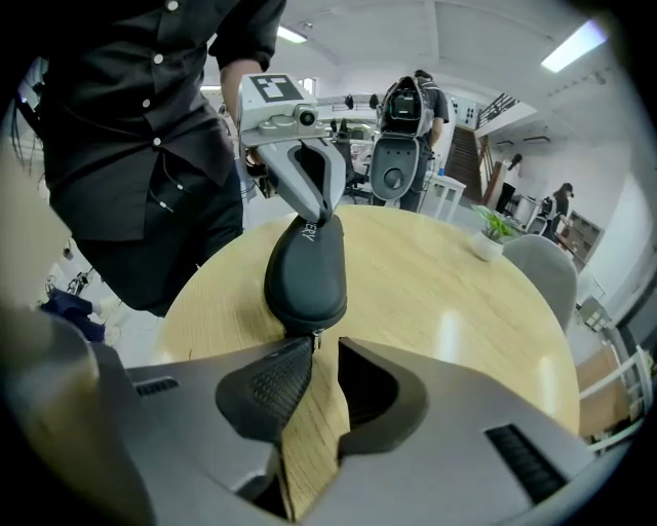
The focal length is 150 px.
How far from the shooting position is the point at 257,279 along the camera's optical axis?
176 mm

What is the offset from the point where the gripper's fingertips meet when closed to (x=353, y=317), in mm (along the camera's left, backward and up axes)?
(-34, -34, -2)

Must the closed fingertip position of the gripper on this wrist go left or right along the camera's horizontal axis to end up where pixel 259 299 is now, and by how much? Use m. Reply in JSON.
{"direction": "left", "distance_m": 0.063}

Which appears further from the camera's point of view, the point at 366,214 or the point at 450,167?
the point at 450,167

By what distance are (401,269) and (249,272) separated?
20.1 cm

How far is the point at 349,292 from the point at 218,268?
0.178 meters

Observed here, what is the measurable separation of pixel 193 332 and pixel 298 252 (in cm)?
13.2

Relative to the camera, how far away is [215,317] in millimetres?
132

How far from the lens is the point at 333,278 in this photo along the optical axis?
112 mm

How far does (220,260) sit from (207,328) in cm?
11.2

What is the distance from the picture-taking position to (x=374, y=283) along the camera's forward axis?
177mm

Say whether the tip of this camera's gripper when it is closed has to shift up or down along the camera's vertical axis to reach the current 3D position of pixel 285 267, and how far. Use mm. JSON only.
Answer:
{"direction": "up", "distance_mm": 48}

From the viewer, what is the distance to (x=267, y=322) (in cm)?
13.5

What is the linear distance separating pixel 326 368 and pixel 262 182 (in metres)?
0.224

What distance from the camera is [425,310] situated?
14.5cm

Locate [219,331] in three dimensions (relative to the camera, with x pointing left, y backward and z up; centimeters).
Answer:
(10.0, -12.1, -6.7)

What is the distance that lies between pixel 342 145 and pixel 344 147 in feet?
0.182

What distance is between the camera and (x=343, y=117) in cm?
228.1

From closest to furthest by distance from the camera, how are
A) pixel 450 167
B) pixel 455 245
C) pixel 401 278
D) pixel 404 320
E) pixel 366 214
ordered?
pixel 404 320
pixel 401 278
pixel 455 245
pixel 366 214
pixel 450 167

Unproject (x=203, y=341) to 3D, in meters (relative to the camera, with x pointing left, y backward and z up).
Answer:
(0.111, -0.111, -0.074)

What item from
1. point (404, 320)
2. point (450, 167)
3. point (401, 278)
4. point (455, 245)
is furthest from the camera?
point (450, 167)

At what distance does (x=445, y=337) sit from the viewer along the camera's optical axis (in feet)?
0.392

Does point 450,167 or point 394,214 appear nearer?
point 394,214

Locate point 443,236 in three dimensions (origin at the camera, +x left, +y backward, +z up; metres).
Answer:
(-0.255, -0.282, 0.051)

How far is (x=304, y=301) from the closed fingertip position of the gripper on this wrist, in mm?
26

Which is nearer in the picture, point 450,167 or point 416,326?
point 416,326

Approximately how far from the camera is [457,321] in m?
0.132
